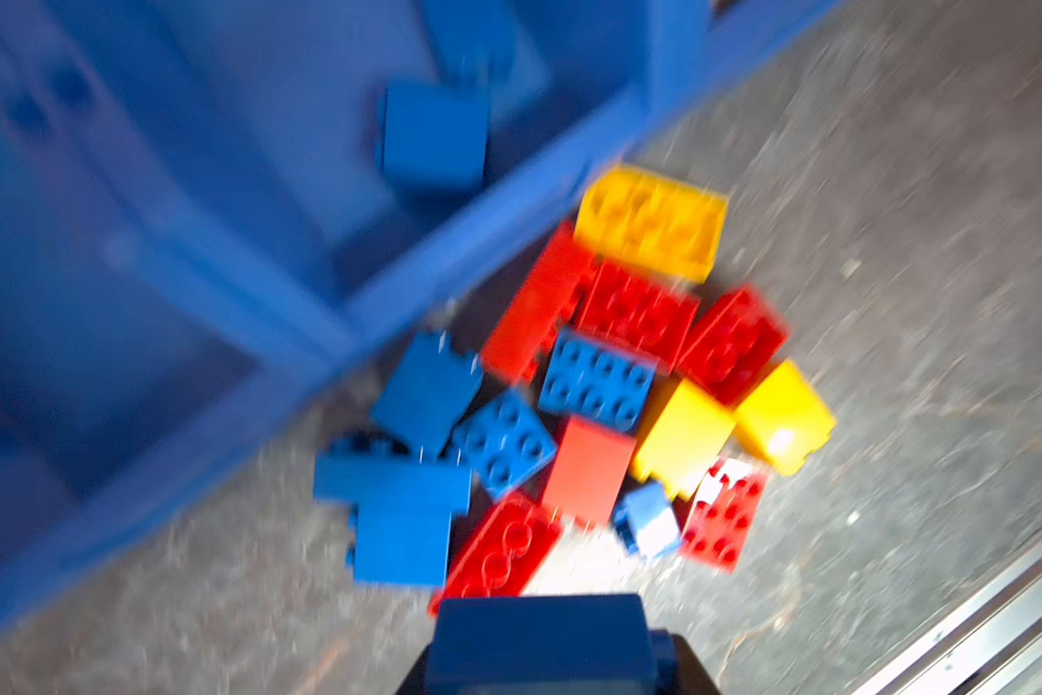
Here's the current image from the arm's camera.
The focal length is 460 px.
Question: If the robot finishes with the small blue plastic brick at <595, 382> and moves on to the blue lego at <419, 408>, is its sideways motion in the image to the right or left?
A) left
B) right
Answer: A)

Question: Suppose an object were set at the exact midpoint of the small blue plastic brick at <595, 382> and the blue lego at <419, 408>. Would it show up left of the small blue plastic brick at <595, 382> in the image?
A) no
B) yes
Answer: B)

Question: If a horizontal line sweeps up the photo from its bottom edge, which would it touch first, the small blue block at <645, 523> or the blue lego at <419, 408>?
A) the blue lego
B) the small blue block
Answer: B)

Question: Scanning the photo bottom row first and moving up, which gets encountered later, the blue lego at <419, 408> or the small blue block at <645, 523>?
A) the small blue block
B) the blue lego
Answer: B)

